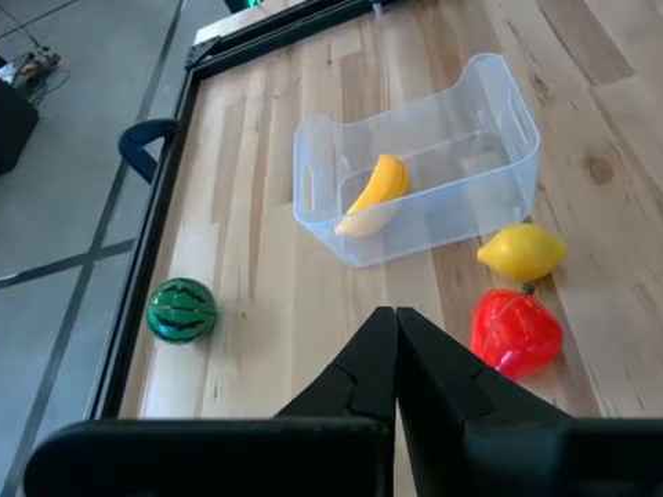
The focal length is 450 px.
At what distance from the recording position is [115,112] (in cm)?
305.8

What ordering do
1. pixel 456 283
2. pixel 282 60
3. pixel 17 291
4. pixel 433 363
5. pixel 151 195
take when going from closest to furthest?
pixel 433 363, pixel 456 283, pixel 151 195, pixel 282 60, pixel 17 291

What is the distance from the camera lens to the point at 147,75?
3.19 m

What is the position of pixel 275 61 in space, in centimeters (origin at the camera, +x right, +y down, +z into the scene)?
(-8.3, -28.3, 68.3)

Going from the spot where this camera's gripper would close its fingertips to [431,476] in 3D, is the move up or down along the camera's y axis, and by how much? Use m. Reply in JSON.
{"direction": "down", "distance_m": 0.018}

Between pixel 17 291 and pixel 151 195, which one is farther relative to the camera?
pixel 17 291

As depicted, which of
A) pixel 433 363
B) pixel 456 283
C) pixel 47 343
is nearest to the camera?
pixel 433 363

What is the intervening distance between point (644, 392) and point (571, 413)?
1.83 inches

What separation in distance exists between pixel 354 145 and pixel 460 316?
0.792 feet

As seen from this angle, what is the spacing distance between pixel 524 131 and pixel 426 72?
199 millimetres

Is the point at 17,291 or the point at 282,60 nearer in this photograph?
the point at 282,60

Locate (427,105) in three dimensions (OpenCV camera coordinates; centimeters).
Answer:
(10.4, -15.4, 47.7)

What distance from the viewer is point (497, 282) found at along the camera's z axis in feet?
1.14

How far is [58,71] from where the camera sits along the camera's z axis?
3.91 meters

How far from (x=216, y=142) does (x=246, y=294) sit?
268mm

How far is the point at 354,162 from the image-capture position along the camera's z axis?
0.49 metres

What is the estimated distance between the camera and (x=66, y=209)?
260.7 cm

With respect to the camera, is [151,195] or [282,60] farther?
[282,60]

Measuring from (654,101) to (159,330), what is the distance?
48.7 cm

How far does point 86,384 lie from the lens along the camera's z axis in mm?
1787

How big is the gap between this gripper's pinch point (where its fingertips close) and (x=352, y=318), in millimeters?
280

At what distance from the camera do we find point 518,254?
315 millimetres

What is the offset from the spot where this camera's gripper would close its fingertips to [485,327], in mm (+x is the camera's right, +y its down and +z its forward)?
(86, 33, 186)

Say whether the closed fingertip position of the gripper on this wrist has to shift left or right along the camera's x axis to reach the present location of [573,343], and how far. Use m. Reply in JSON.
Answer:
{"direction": "right", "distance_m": 0.152}

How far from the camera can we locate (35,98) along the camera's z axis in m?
3.76

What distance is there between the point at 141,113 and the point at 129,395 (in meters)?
2.83

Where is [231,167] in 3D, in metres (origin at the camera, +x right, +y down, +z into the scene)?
(-0.126, -0.103, 0.581)
